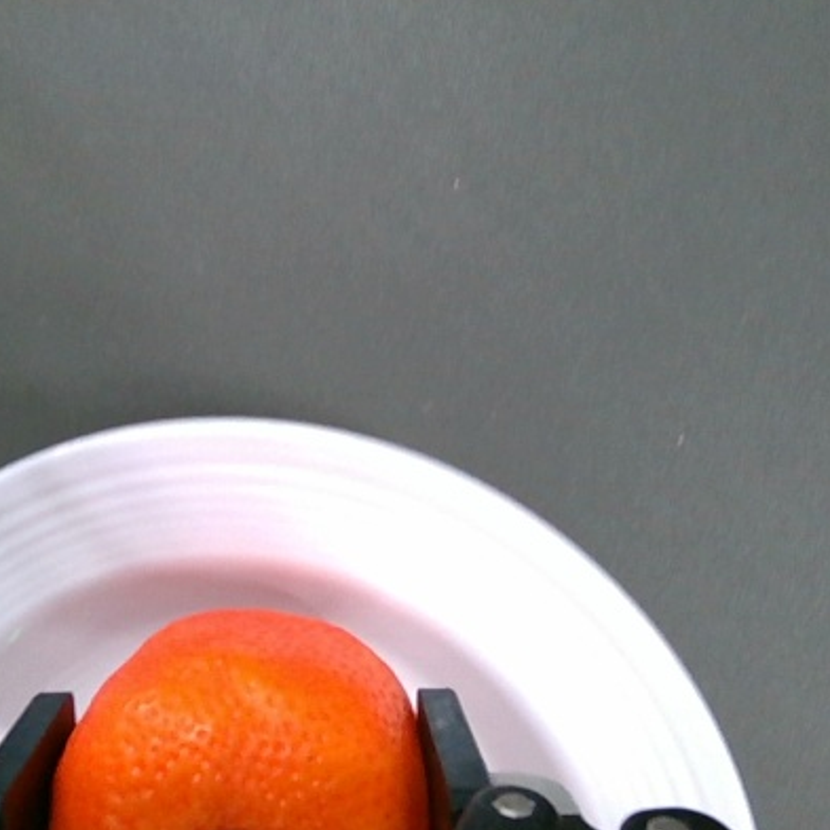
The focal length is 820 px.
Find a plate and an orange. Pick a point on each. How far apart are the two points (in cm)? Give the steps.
Plate: pixel (28, 586), depth ~ 17.8 cm
Orange: pixel (239, 780), depth ~ 11.9 cm
Gap in the image plane ~ 5.4 cm
Depth gap = 17.8 - 11.9 = 5.9 cm
Straight-line distance = sqrt(gap in the image plane**2 + depth gap**2) = sqrt(5.4**2 + 5.9**2) = 8.0 cm
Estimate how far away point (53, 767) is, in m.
0.141
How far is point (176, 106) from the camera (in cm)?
19.9
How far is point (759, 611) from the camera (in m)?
0.189
